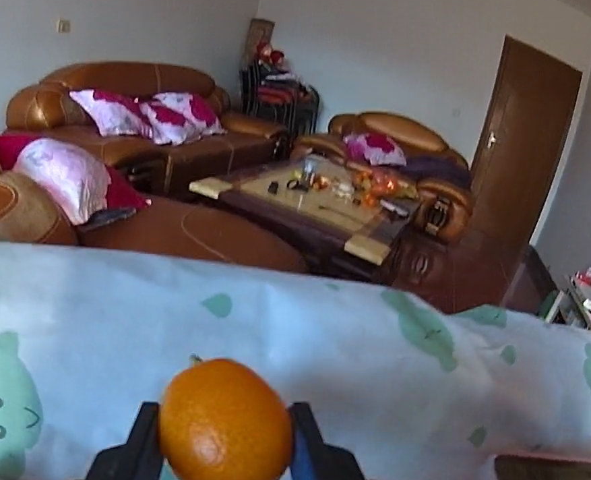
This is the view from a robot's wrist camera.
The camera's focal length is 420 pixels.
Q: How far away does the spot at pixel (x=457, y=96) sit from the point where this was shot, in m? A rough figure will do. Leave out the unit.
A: 3.87
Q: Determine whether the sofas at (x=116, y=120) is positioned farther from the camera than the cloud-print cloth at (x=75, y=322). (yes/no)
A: yes
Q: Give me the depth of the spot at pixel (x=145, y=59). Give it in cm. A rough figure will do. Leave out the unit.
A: 294
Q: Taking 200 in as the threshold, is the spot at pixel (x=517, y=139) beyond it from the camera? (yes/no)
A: no
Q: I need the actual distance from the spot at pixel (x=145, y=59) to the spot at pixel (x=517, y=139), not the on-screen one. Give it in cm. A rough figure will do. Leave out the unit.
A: 359
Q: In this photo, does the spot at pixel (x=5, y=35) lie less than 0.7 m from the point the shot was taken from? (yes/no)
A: no
